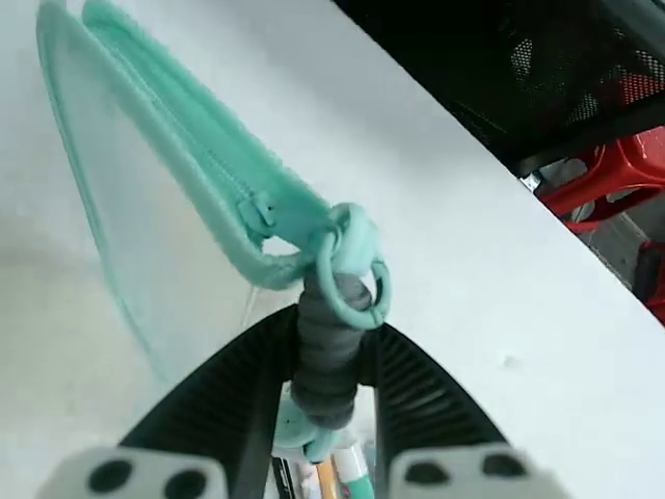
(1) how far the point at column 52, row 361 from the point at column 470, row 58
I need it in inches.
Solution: 18.7 in
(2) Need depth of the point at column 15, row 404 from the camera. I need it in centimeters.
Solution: 26.4 cm
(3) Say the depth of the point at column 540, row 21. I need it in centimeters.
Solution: 44.0 cm
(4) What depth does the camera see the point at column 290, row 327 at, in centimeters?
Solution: 12.6 cm
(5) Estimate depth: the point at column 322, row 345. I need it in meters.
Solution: 0.119 m
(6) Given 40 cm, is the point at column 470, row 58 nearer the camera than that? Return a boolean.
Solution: false
